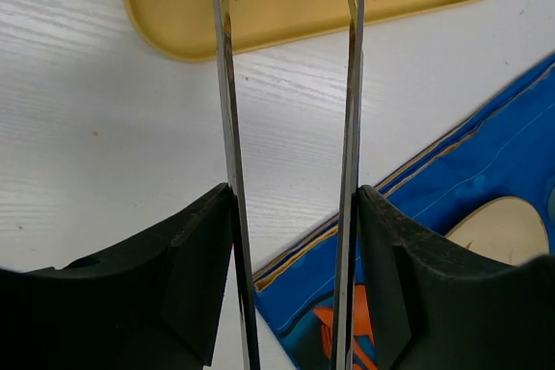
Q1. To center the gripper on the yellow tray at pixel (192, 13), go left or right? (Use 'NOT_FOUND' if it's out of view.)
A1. left

